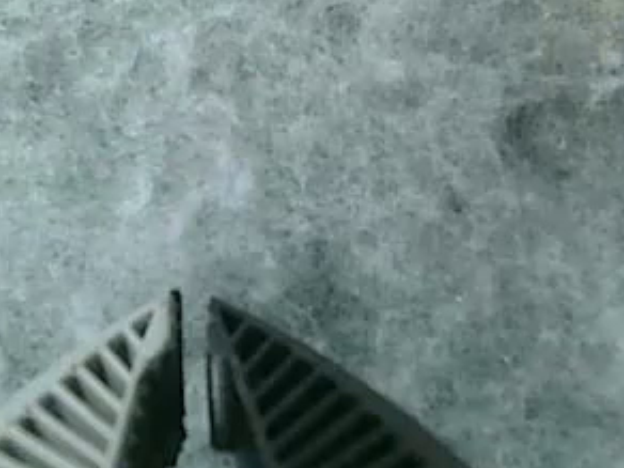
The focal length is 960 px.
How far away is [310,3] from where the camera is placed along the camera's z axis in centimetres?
15.5

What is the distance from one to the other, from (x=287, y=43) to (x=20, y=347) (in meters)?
0.06

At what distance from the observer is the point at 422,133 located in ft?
0.50

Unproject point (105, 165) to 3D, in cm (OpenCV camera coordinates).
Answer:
(-3.2, -1.1, 14.8)

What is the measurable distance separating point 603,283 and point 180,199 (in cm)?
6.7

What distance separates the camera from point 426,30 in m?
0.15

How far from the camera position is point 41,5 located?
152 millimetres

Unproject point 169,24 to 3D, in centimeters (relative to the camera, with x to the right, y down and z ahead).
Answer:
(-2.3, -3.3, 15.3)

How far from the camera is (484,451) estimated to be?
146 mm

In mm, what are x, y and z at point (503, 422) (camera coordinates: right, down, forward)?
(29, 28, 146)

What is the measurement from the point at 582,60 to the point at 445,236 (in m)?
0.04

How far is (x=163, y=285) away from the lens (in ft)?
0.48

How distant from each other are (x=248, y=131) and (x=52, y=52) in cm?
3.3

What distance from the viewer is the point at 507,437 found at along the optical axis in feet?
0.48

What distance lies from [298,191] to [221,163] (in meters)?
0.01

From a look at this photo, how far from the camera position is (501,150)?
0.15m

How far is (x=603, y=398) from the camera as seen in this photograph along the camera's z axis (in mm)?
148
